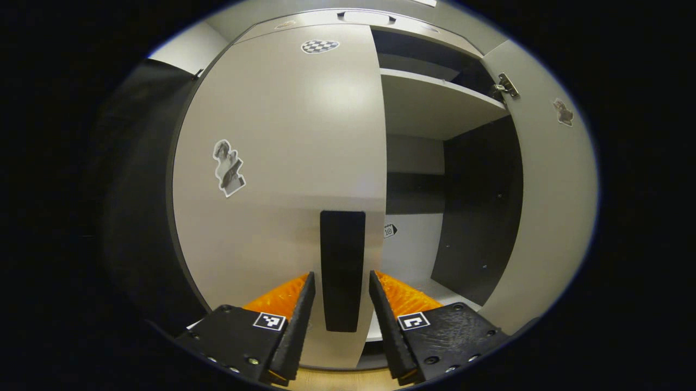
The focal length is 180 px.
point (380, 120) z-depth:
5.7 in
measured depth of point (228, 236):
5.7 in
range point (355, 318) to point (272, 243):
5.0 in
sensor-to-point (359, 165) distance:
5.8 in
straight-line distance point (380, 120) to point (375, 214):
3.9 in
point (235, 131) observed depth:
5.4 in
